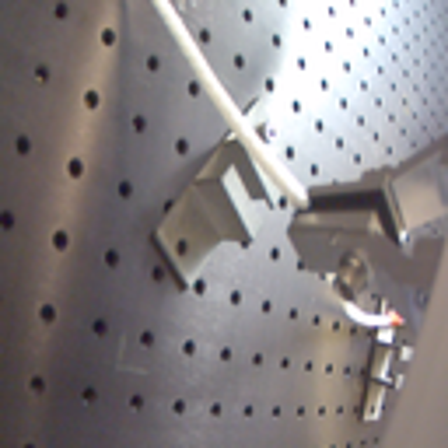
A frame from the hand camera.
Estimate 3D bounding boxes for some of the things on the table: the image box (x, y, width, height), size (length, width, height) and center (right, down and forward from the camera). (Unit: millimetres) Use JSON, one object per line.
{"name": "metal bracket", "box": [154, 140, 122, 147], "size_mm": [60, 35, 29], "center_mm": [-1, -4, 181]}

